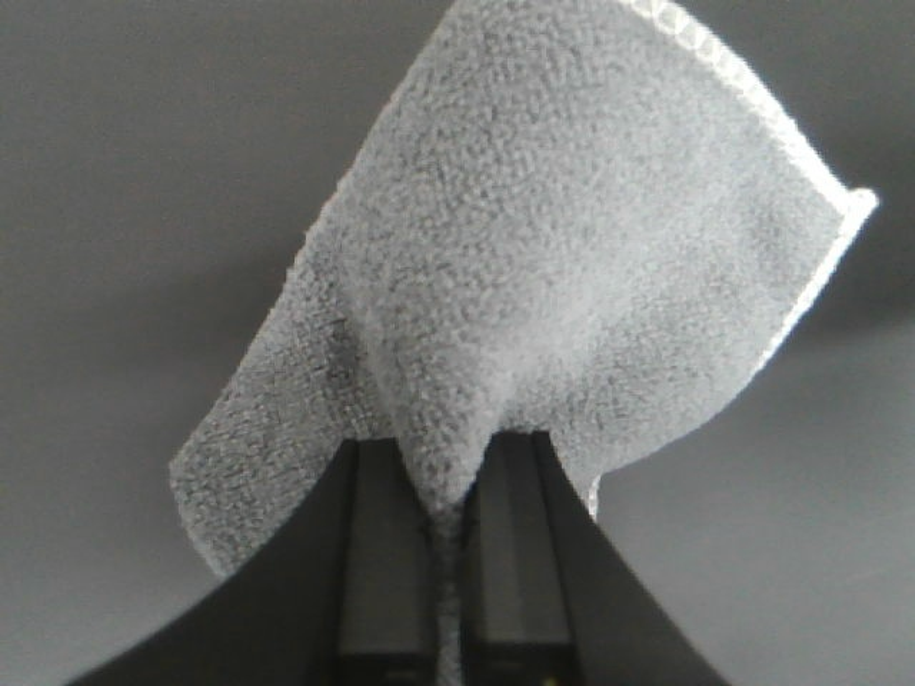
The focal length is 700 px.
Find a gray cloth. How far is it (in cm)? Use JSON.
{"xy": [579, 227], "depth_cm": 11.9}
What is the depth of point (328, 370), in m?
0.13
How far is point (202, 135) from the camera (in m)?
0.28
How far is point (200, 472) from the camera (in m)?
0.14
